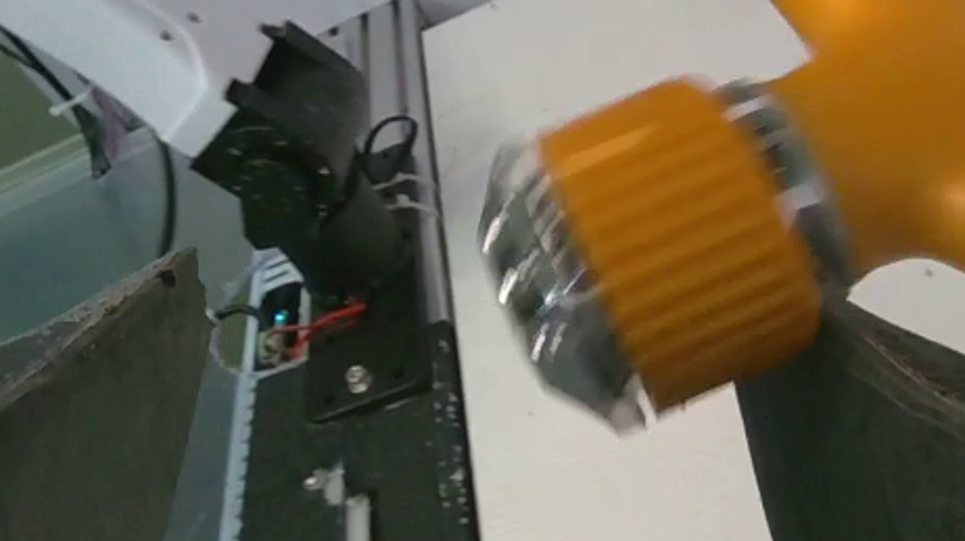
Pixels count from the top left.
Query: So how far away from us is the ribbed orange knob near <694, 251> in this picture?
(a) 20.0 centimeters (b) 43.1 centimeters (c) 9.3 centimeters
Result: (c)
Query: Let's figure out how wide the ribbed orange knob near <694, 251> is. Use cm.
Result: 2.0 centimeters.
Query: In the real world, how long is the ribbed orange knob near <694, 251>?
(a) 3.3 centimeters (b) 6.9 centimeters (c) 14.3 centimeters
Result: (a)
